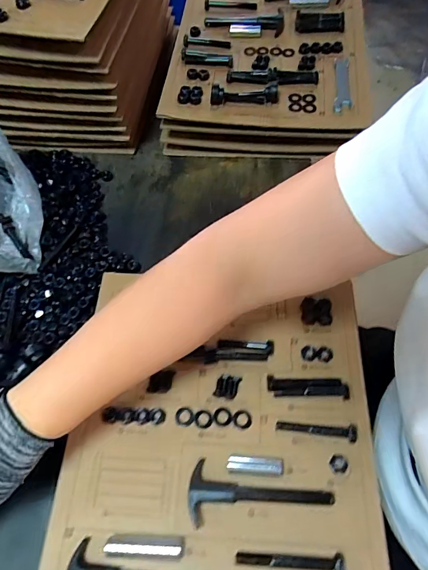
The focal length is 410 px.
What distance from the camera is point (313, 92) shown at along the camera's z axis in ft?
1.973

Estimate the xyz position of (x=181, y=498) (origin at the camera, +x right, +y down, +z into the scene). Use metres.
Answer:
(-0.031, 0.202, 0.384)

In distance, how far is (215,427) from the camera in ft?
1.358

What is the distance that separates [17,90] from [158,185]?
229mm

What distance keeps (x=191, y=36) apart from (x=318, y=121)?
26.7cm

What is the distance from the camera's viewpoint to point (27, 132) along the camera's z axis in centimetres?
63.2

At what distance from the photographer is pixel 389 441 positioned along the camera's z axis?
0.449 m

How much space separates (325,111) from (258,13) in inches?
9.93

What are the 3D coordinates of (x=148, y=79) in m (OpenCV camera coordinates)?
(-0.140, -0.439, 0.865)

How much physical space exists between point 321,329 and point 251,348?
0.084m

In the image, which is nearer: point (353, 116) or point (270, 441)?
point (270, 441)

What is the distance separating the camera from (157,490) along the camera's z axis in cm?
38.9

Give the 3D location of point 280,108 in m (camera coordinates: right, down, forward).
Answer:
(0.095, -0.254, 0.584)

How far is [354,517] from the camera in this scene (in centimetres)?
36.2

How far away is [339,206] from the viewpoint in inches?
11.43

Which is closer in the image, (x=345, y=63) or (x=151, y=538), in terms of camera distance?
(x=151, y=538)

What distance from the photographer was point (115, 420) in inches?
16.45

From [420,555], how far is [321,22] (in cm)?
74.3

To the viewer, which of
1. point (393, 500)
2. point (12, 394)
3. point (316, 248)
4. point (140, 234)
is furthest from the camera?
point (140, 234)

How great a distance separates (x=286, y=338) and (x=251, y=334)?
1.54 inches

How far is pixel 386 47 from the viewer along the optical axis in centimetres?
182.1

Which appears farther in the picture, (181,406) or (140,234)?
(140,234)

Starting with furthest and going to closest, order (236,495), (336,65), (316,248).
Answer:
1. (336,65)
2. (236,495)
3. (316,248)
